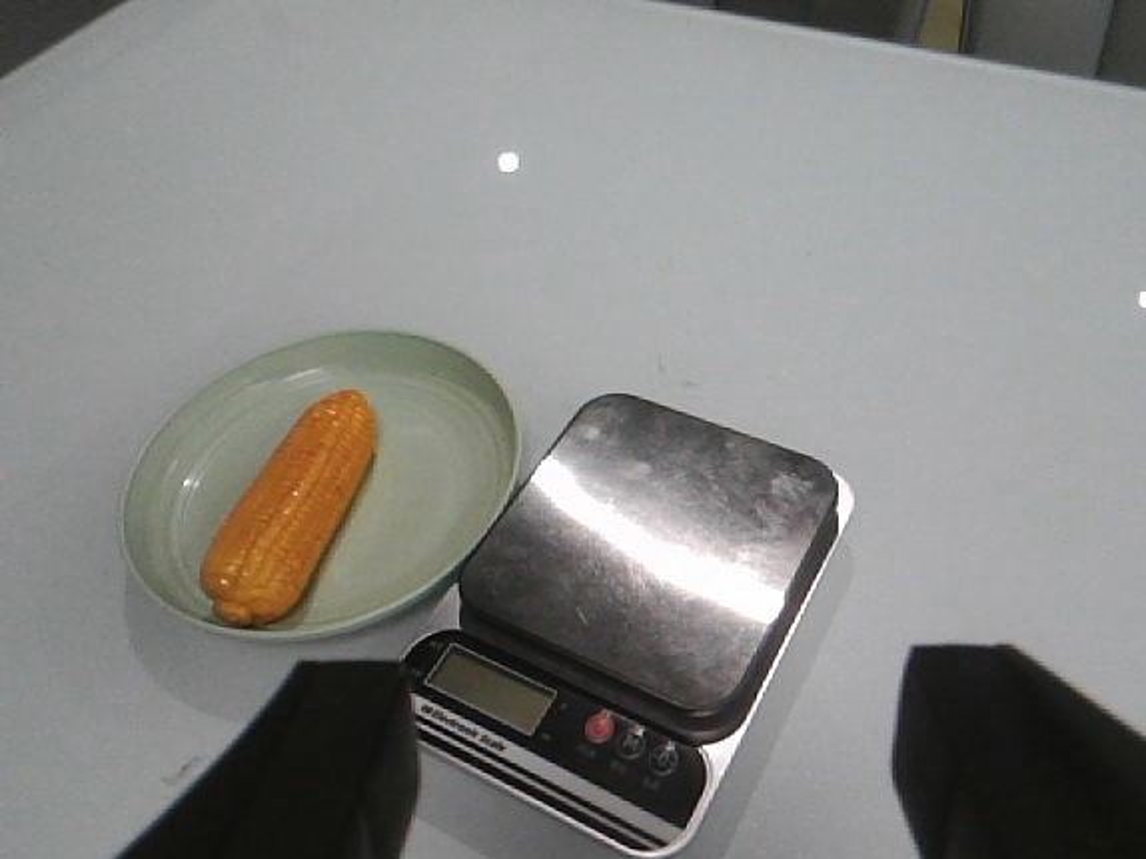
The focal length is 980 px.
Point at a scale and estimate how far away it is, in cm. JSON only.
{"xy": [595, 658], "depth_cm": 40.0}
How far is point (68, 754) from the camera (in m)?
0.431
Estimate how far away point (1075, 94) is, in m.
0.712
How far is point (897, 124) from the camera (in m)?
0.706
